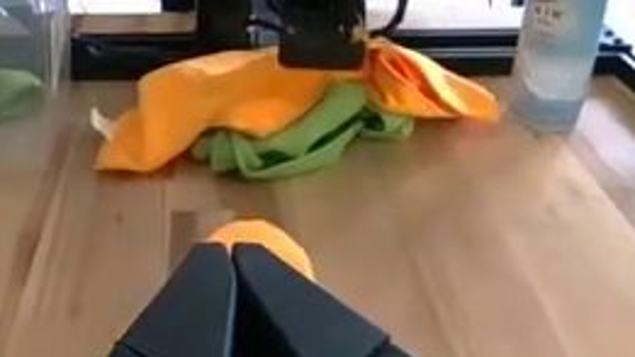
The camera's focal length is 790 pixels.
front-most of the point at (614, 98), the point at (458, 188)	the point at (458, 188)
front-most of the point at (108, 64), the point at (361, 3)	the point at (361, 3)
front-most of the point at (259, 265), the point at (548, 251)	the point at (259, 265)
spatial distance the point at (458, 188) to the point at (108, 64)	13.7 inches
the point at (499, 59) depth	31.2 inches
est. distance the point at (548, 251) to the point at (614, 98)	10.5 inches
